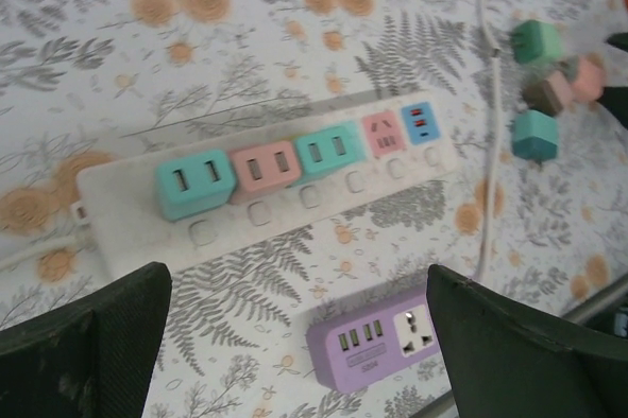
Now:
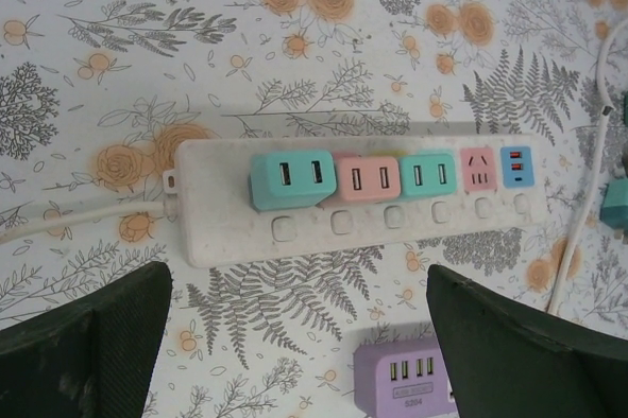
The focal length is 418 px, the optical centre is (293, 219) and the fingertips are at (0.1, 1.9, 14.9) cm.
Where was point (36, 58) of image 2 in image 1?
out of view
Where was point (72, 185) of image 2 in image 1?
out of view
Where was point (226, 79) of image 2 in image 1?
[116, 100]
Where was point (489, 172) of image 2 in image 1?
[394, 134]
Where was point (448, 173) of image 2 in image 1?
[346, 144]
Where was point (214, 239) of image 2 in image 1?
[134, 259]
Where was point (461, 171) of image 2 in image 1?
[366, 138]
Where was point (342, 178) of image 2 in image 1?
[240, 172]
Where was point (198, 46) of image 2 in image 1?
[78, 74]
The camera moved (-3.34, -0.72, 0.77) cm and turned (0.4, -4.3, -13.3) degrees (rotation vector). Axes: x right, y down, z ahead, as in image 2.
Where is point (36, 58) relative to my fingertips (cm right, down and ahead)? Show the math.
Same point in image 1: out of view, so can't triangulate
Estimated depth ≈ 24.9 cm
Right of the camera ≈ -15.5 cm
Down from the camera ≈ -9.7 cm
From the fingertips = (right, down, depth) - fingertips = (-15.5, -9.7, 24.9) - (0.1, 1.9, 14.9) = (-15.6, -11.6, 10.0) cm
Between the fingers? no
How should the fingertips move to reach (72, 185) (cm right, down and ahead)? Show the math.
Same point in image 1: out of view, so can't triangulate
Estimated depth ≈ 25.2 cm
Right of the camera = (x - centre x) · depth / focal length = (72 - 293) · 25.2 / 418 = -13.3 cm
Down from the camera = (y - centre y) · depth / focal length = (185 - 219) · 25.2 / 418 = -2.0 cm
From the fingertips = (right, down, depth) - fingertips = (-13.3, -2.0, 25.2) - (0.1, 1.9, 14.9) = (-13.4, -3.9, 10.3) cm
Between the fingers? no
